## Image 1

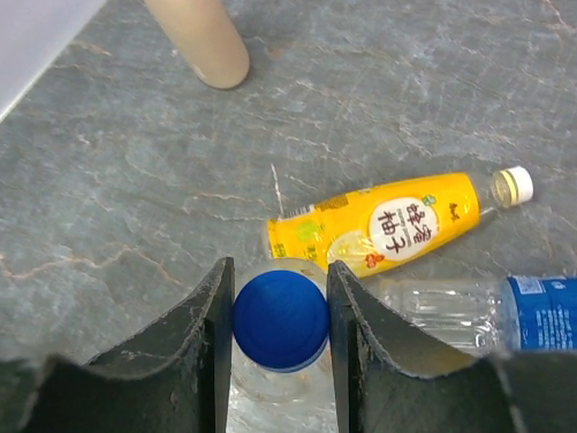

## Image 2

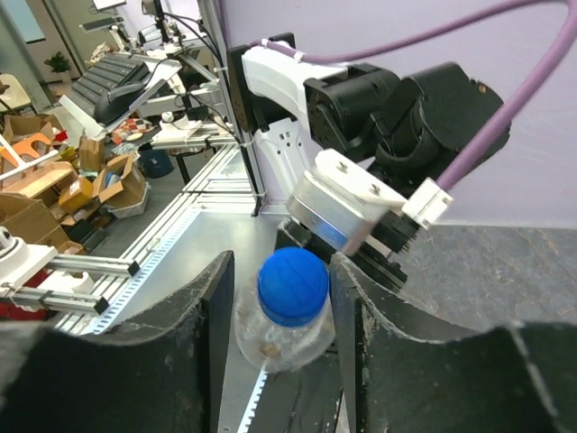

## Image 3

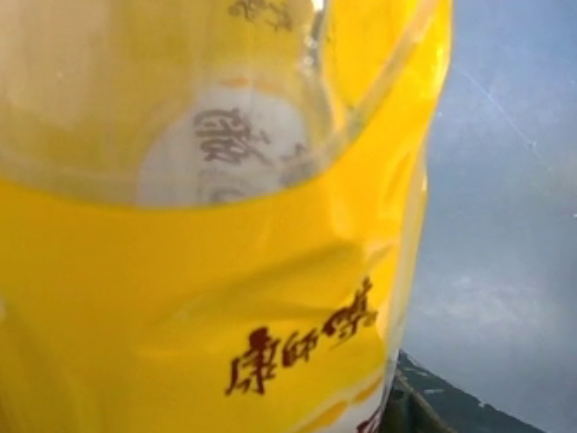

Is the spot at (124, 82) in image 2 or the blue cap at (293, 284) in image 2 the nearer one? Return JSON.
{"estimate": "blue cap at (293, 284) in image 2"}
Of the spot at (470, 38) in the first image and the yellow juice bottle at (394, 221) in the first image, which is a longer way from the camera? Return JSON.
{"estimate": "spot at (470, 38) in the first image"}
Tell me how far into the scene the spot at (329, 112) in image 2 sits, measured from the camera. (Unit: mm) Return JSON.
{"estimate_mm": 288}
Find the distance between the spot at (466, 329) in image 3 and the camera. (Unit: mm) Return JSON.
{"estimate_mm": 475}
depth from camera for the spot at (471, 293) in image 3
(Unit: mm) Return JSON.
{"estimate_mm": 486}
